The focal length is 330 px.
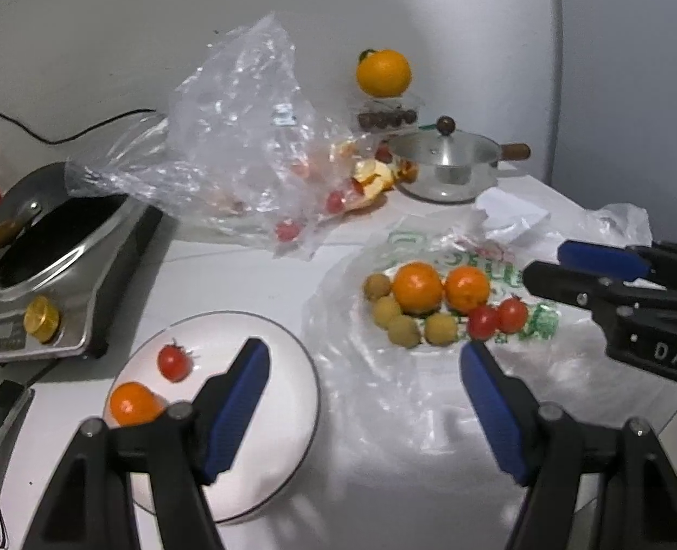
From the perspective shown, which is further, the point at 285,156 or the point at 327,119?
the point at 327,119

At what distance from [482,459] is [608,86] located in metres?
0.615

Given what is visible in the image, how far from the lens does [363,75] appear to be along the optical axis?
498 millimetres

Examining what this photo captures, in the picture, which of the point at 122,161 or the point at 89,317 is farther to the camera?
the point at 122,161

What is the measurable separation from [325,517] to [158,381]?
0.572 ft

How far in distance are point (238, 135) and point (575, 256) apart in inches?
13.50

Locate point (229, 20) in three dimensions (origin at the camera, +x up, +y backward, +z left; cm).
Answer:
(46.6, -45.9, 21.4)

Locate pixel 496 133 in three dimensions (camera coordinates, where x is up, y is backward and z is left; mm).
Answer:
(360, -723, -399)

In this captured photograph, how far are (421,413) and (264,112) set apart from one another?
34.9 centimetres

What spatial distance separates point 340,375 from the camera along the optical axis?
0.772 ft

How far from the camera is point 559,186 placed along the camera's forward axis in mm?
577

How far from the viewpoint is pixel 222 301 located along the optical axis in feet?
1.108

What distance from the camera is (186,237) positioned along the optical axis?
1.508 ft

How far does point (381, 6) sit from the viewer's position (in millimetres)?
497

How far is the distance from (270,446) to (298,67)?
62.0 centimetres

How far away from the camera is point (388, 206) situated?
45.0cm

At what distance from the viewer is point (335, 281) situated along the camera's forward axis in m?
0.274

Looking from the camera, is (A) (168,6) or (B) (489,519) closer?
(B) (489,519)

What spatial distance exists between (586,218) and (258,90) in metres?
0.397

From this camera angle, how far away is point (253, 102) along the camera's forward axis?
0.336 m

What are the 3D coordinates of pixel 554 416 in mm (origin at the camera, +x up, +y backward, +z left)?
(-37, -66, -54)

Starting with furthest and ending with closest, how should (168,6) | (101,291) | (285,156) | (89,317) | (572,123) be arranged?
(572,123), (168,6), (285,156), (101,291), (89,317)

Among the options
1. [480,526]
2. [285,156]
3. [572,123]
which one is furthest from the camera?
[572,123]
